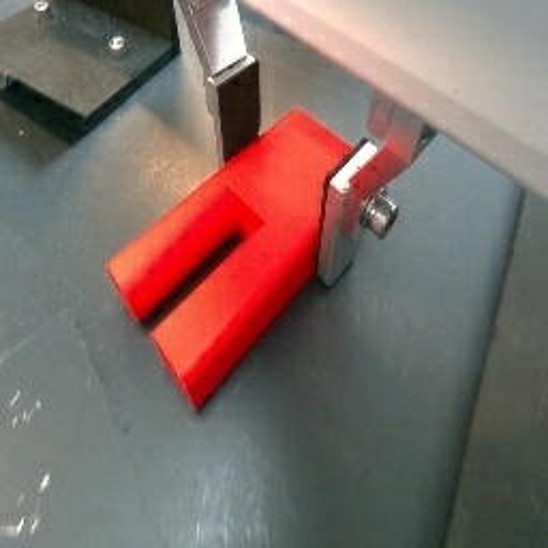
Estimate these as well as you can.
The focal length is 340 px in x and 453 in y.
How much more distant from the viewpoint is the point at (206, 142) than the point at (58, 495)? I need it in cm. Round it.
8cm
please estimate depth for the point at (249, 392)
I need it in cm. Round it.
12cm
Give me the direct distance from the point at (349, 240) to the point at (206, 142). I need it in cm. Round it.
9cm
